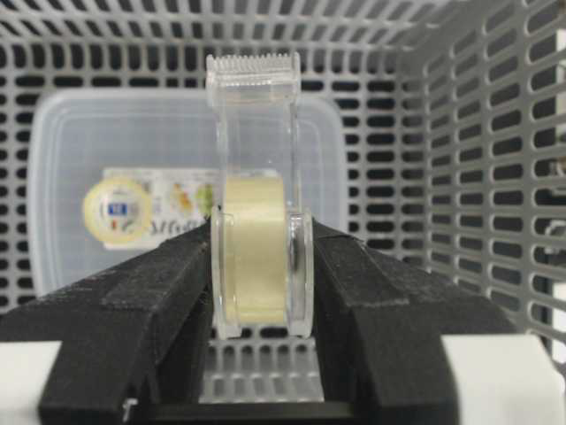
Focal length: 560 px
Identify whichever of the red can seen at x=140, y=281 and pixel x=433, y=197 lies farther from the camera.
Red can not visible.
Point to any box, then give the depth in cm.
x=133, y=142, 37.4 cm
